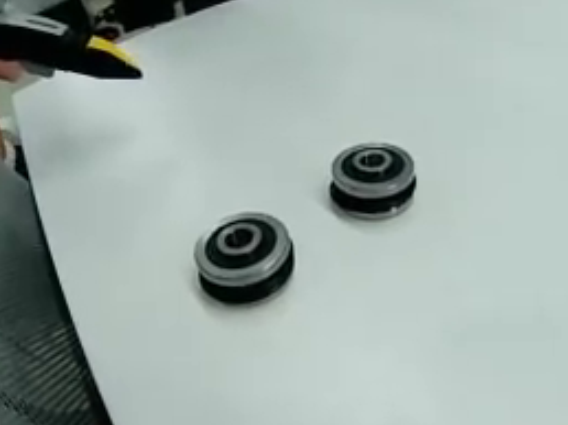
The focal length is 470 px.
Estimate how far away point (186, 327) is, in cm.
19.6
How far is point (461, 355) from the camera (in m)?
0.15
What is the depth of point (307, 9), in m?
0.52
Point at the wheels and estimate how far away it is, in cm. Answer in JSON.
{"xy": [247, 256], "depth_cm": 19.5}
